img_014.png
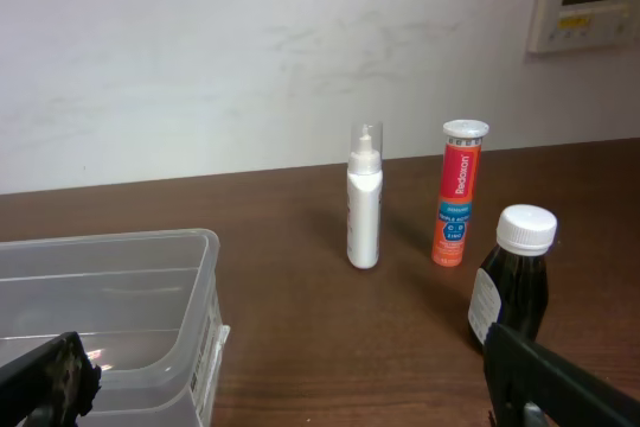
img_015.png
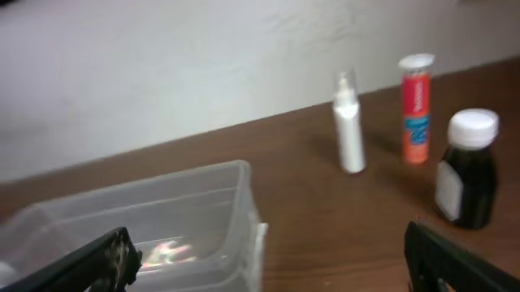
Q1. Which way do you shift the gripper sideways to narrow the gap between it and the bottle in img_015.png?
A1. right

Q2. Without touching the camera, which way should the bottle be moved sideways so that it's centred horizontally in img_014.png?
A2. left

